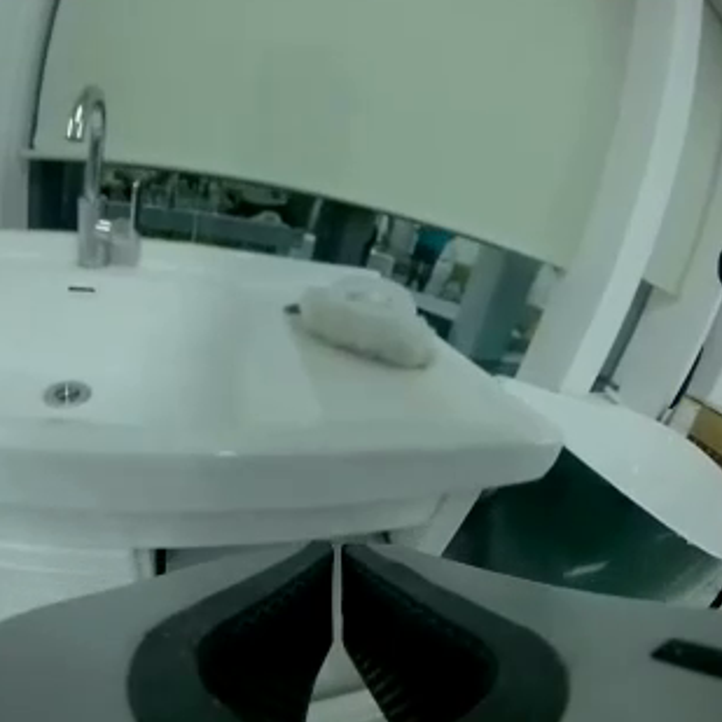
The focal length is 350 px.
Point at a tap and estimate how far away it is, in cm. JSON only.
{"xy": [87, 164], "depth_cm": 39.9}
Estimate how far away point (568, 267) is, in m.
1.070
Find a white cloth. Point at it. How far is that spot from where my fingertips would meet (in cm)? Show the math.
Where the fingertips would meet: at (357, 531), depth: about 11.0 cm
White cloth: at (365, 318), depth: about 41.3 cm
Ahead = object depth - fingertip depth = 41.3 - 11.0 = 30.3 cm
Right of the fingertips: about 3.1 cm
Down from the fingertips: about -11.4 cm
Distance = sqrt(ahead^2 + right^2 + down^2) = sqrt(30.3^2 + 3.1^2 + (-11.4)^2) = 32.5 cm
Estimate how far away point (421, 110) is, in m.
0.708
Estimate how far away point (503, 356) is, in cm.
158.1
